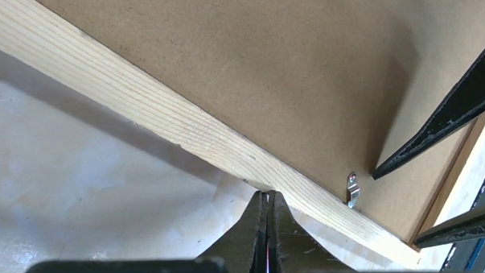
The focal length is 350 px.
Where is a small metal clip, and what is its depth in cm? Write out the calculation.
Location: (353, 188)
Edge pixels: (353, 208), (354, 172)
Apparent size = √((354 - 353)² + (208 - 172)²) = 36 px
True size ≈ 2.2 cm
Depth = focal length · true size / apparent size = 350 · 2.2 / 36 = 21.4 cm
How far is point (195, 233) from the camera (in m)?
0.155
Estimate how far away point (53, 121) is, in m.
0.109
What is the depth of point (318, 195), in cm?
17.3
